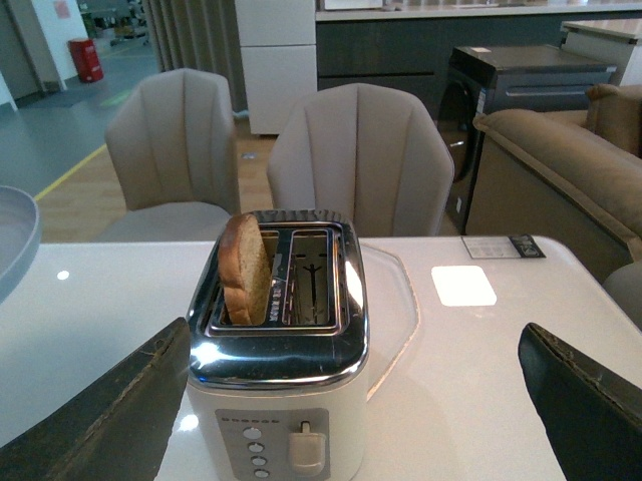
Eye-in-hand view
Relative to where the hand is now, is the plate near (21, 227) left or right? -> left
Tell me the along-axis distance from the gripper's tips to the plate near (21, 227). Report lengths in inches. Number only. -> 8.9
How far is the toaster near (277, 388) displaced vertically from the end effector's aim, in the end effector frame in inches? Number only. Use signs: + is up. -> -6.0
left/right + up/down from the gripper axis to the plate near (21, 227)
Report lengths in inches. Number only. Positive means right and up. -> -10.5, -3.5
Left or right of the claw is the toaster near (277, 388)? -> left
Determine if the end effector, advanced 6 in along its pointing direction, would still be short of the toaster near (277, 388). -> No.
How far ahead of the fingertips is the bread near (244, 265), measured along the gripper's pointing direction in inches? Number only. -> 8.5
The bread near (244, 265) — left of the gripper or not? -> Yes.
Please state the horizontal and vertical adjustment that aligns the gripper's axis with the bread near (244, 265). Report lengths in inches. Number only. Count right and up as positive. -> -3.0, -4.7
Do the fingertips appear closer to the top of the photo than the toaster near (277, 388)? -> Yes.
